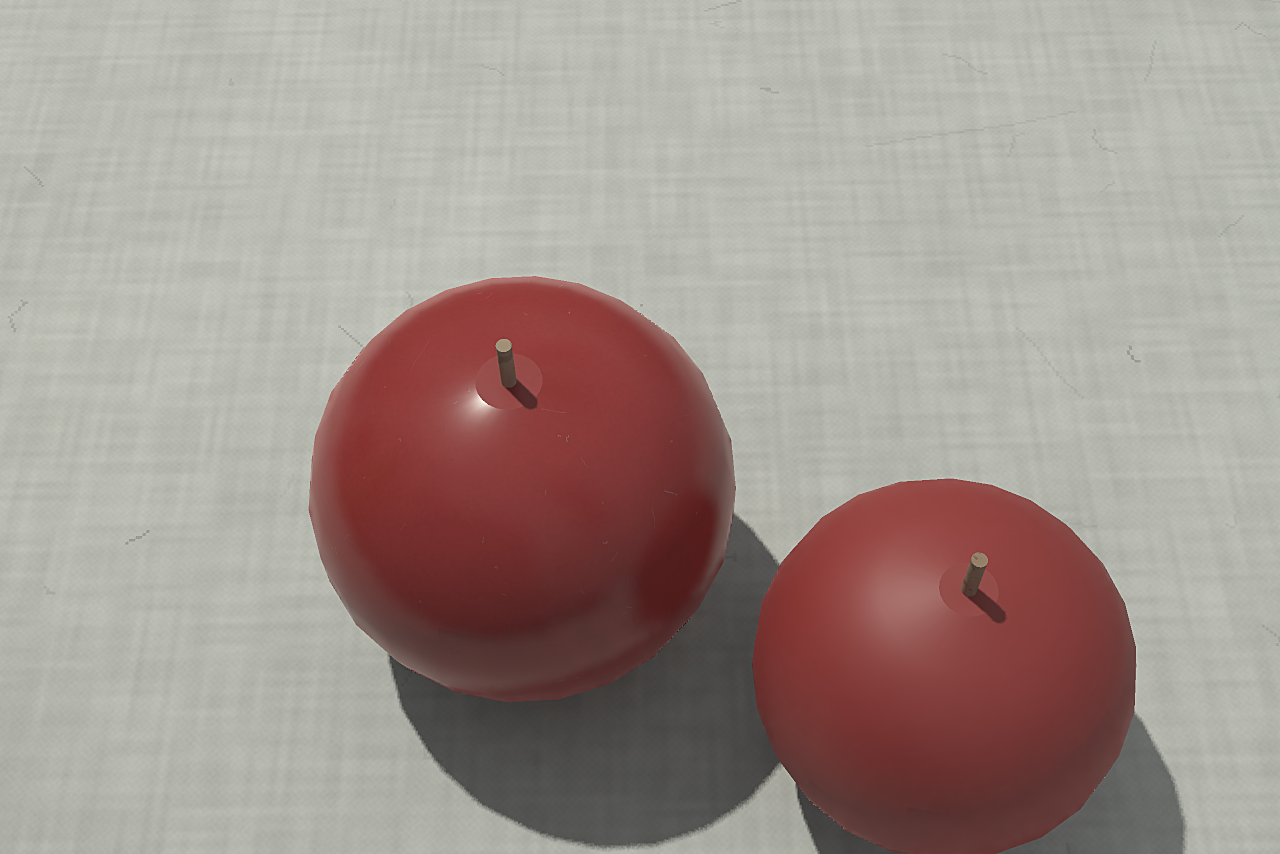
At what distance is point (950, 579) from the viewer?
25.5 cm

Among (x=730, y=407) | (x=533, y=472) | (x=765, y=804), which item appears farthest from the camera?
(x=730, y=407)

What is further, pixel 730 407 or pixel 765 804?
pixel 730 407

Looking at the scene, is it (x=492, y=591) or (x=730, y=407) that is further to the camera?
(x=730, y=407)

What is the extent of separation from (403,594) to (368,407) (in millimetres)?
31

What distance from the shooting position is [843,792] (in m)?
0.26

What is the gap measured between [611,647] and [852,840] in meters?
0.06

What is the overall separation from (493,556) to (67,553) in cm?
11.5

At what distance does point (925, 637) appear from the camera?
0.25 metres

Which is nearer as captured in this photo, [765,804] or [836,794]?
[836,794]

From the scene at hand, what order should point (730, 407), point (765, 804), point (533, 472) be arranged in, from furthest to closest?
point (730, 407) > point (765, 804) > point (533, 472)

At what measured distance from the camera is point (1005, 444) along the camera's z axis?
13.26 inches

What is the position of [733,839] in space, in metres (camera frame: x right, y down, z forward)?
(0.017, 0.074, 0.294)

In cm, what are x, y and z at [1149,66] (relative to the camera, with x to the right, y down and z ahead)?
(12.2, -8.6, 39.2)

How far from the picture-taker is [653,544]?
26.4cm

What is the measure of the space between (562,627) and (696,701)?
0.06 meters

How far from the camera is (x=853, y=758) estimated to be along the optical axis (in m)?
0.26

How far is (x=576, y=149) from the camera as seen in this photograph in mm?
380

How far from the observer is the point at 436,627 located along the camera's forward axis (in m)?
0.26

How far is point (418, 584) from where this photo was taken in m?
0.26

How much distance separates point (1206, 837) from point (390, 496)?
0.520ft

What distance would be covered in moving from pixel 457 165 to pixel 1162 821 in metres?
0.21

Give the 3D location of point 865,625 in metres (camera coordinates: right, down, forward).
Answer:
(0.035, 0.031, 0.255)
